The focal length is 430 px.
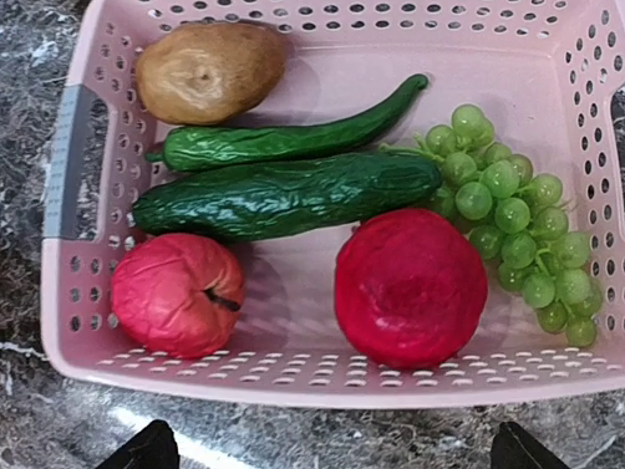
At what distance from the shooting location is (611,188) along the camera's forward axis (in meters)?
0.184

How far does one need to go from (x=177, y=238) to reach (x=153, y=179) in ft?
0.257

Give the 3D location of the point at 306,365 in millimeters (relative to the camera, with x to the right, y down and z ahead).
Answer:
(-3, 64, 202)

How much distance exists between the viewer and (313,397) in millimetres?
155

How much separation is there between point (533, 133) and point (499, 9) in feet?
0.260

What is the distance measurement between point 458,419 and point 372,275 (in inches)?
4.77

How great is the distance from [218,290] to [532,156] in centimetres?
19.7

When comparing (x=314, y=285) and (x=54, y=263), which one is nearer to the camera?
(x=54, y=263)

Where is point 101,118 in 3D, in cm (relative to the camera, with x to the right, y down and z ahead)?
(-15.5, -8.4, 27.8)

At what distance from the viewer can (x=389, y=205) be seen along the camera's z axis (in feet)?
0.649

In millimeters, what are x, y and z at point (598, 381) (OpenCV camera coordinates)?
(116, 61, 140)

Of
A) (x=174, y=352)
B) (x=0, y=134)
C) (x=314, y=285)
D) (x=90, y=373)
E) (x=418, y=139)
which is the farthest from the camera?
(x=0, y=134)

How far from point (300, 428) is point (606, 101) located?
0.837ft

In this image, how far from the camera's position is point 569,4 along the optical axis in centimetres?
18.8

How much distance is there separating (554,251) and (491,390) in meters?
0.087

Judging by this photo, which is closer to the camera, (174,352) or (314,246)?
(174,352)

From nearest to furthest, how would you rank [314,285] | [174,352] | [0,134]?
[174,352] < [314,285] < [0,134]

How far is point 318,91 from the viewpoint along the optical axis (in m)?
0.254

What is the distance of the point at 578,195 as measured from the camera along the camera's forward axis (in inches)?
8.65

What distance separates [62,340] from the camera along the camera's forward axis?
0.176 m

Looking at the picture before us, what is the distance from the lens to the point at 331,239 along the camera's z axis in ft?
0.805

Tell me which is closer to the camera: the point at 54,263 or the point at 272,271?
the point at 54,263

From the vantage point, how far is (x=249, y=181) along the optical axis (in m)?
0.209
